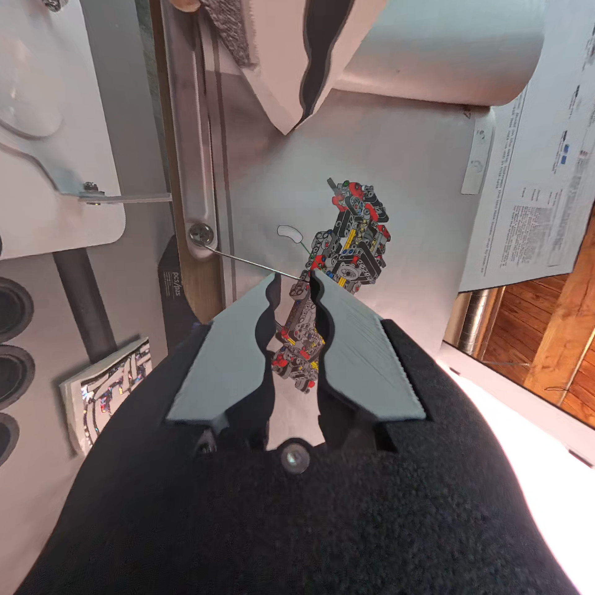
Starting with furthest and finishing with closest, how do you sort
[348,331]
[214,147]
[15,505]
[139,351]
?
[139,351]
[15,505]
[214,147]
[348,331]

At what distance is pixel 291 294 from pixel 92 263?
21.7 cm

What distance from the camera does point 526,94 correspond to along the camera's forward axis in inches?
7.50

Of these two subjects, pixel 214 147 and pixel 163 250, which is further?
pixel 163 250

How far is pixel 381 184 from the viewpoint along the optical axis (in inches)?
6.20

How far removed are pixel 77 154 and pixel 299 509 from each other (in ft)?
1.020

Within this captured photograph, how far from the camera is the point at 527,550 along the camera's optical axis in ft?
0.141

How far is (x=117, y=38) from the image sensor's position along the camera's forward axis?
0.263 meters

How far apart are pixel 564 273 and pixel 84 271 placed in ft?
1.792

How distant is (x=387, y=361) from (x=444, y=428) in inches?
0.89

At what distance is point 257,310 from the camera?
0.101 metres

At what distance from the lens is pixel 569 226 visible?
0.290 metres

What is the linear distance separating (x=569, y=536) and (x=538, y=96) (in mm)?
343

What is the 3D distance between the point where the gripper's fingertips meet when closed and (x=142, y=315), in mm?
258

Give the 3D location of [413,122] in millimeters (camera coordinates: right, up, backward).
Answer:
(72, 108, -154)

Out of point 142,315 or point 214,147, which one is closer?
point 214,147

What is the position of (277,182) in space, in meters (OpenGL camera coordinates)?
(-0.010, 0.059, -0.129)

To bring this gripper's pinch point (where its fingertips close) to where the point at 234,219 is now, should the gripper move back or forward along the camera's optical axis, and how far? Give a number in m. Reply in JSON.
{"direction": "back", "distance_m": 0.024}

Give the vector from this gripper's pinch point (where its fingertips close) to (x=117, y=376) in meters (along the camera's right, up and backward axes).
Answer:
(-0.191, -0.098, -0.112)

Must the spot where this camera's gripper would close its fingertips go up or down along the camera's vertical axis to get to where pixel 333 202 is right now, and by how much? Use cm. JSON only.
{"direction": "up", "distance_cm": 4.0}

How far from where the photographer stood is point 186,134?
11.2 centimetres

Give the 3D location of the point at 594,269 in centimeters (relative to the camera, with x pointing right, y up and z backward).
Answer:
(262.7, 24.8, -220.8)

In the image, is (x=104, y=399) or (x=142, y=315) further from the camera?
(x=142, y=315)

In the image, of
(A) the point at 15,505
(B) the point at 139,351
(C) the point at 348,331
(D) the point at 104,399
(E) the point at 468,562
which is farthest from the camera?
(B) the point at 139,351

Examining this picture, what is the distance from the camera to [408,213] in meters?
0.172

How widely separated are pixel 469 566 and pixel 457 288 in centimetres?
21.8

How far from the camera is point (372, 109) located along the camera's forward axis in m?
0.139
